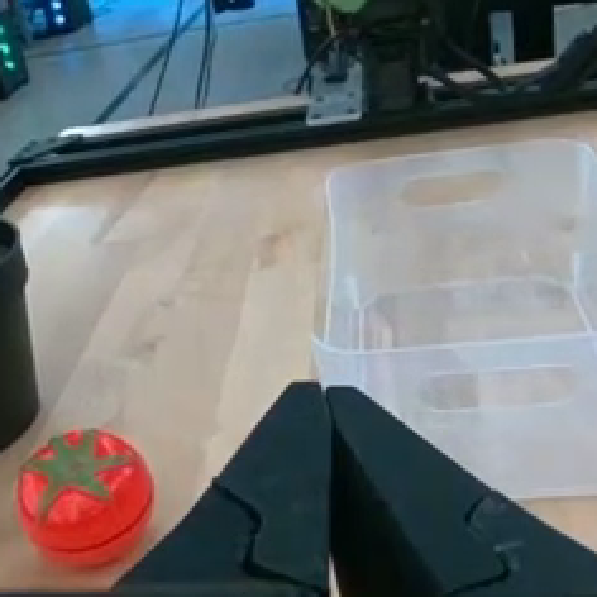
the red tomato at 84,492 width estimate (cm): 5
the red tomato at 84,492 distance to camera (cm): 32
